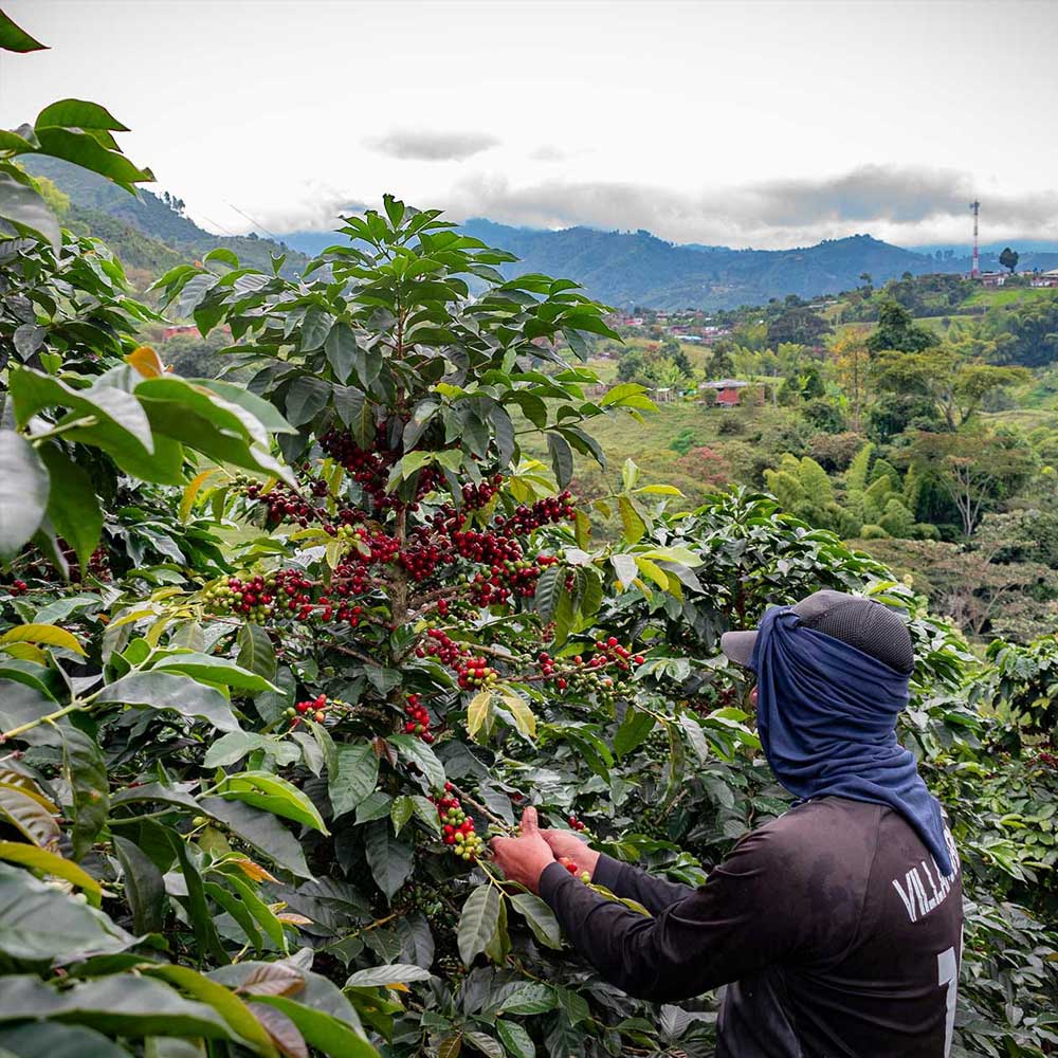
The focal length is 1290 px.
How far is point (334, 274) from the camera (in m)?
1.886
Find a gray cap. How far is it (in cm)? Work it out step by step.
Pixel: (841, 626)
Opposite edges: (725, 633), (907, 628)
Size in pixels = √((907 − 725)² + (633 − 628)²) = 182 px
Actual size ≈ 24.4 cm
Depth = focal length × actual size / size in pixels = 1290 × 24.4 / 182 = 172.9 cm
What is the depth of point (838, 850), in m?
1.609
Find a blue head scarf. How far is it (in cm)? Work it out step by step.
Pixel: (837, 725)
Opposite edges: (761, 621), (951, 869)
Size in pixels = √((951 − 761)² + (869 − 621)²) = 312 px
Actual size ≈ 41.9 cm
Depth = focal length × actual size / size in pixels = 1290 × 41.9 / 312 = 173.2 cm
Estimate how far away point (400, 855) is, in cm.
168.0
